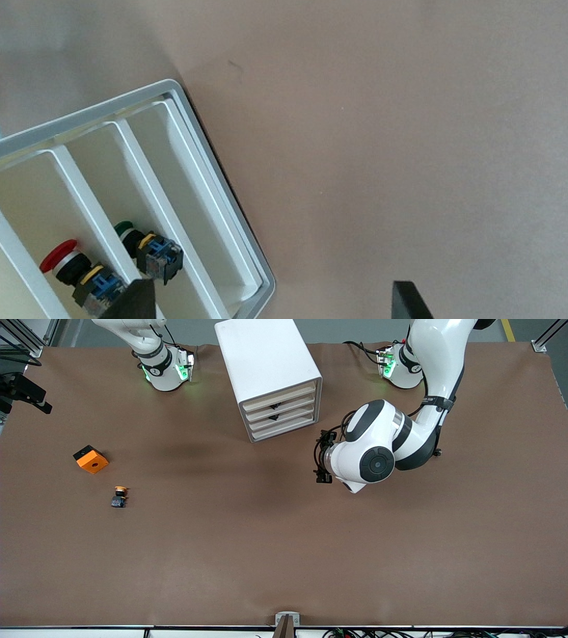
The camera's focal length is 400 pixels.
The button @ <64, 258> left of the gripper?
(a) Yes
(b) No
(a)
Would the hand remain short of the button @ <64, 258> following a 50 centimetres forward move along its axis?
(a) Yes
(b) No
(b)
